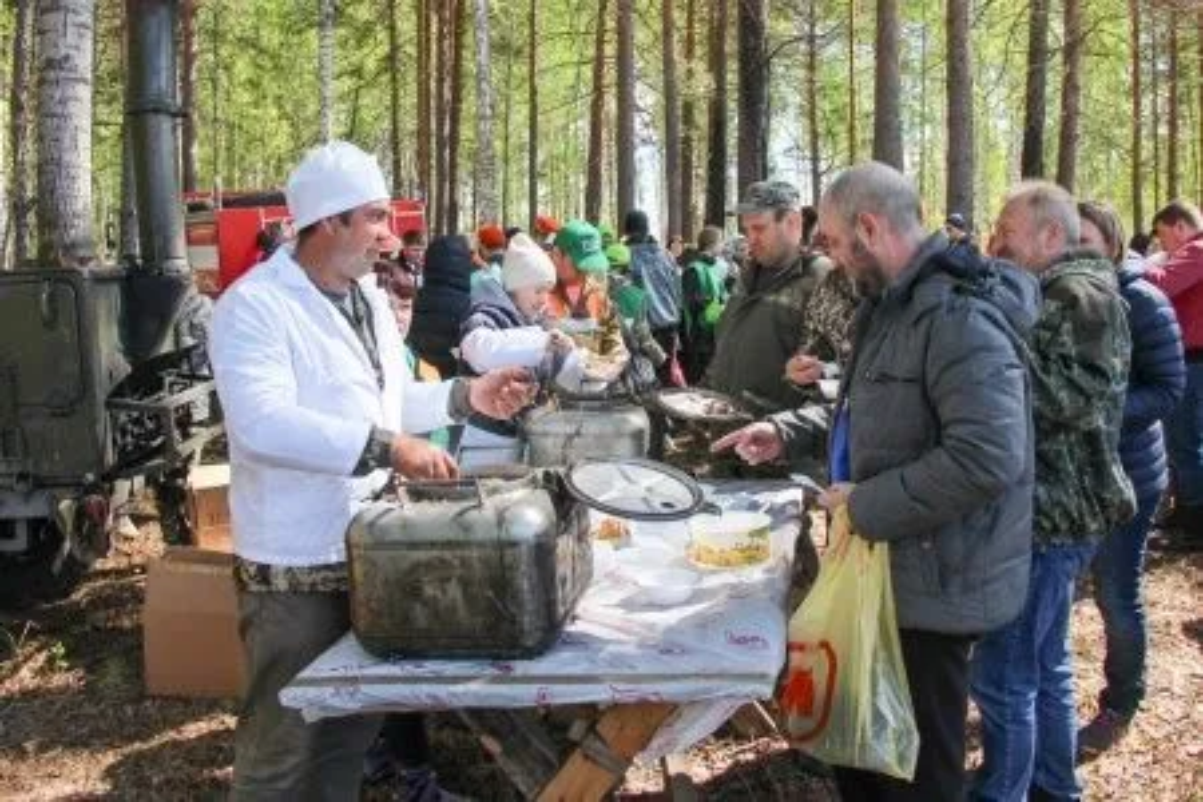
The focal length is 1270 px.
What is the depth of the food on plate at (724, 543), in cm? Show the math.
Edges: (689, 541), (770, 541)
True span ≈ 20.8 cm
Span in pixels = 770 - 689 = 81 px
Depth = focal length * true span / span in pixels = 1270 * 20.8 / 81 = 326.1 cm
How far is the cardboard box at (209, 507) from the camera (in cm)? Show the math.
Edges: (208, 464), (210, 550)
True span ≈ 38.3 cm
Span in pixels = sqrt((210 - 208)^2 + (550 - 464)^2) = 86 px
Depth = focal length * true span / span in pixels = 1270 * 38.3 / 86 = 565.6 cm
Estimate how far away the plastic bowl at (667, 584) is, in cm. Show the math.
Edges: (637, 584), (700, 577)
True span ≈ 15.1 cm
Span in pixels = sqrt((700 - 637)^2 + (584 - 577)^2) = 63 px
Depth = focal length * true span / span in pixels = 1270 * 15.1 / 63 = 304.4 cm
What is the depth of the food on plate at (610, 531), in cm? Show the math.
Edges: (594, 531), (631, 531)
True span ≈ 10.3 cm
Span in pixels = 631 - 594 = 37 px
Depth = focal length * true span / span in pixels = 1270 * 10.3 / 37 = 353.5 cm
